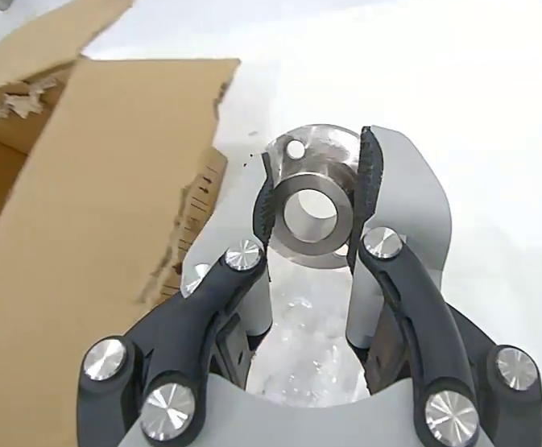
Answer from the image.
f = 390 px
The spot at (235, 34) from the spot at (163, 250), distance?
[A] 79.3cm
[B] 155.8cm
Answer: B
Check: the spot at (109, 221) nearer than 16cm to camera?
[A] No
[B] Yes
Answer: A
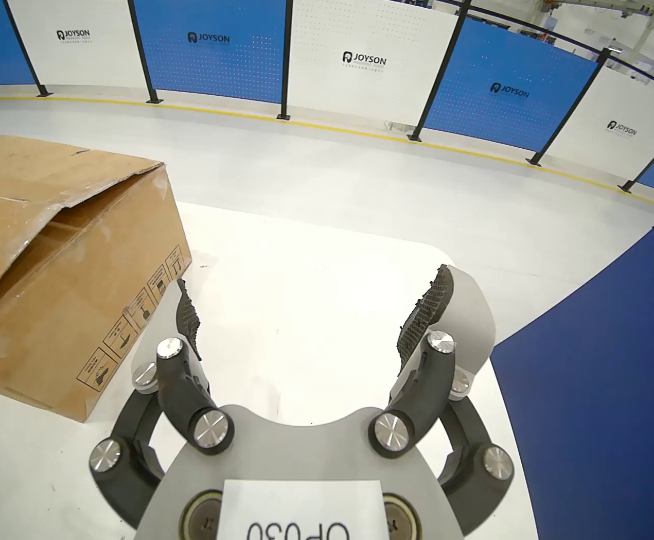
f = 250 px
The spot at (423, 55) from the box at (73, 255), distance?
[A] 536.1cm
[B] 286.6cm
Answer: B
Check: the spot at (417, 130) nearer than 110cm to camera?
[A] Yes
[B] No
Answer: B
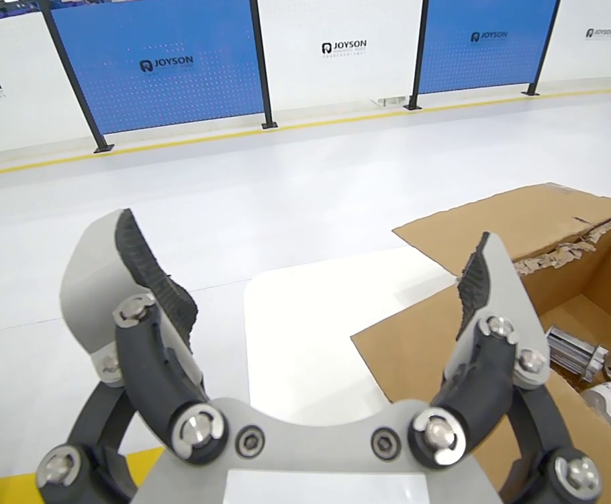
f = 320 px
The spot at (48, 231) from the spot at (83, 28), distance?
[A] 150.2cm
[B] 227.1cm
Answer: A
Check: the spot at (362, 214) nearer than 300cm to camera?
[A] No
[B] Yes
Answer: B
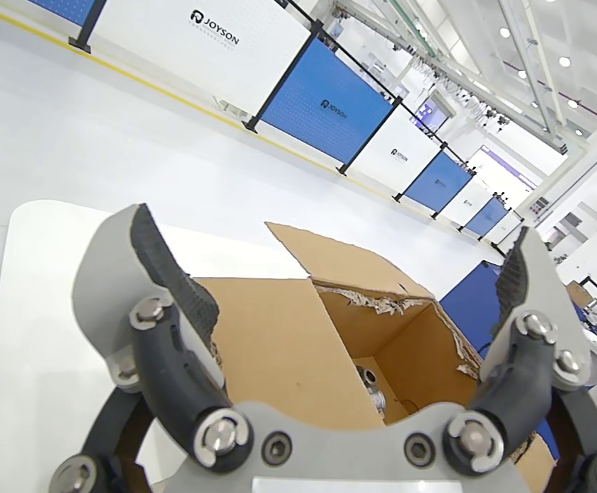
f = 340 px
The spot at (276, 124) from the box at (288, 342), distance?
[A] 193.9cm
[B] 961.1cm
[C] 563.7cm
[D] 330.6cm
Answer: D
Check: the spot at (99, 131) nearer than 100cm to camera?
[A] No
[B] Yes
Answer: A
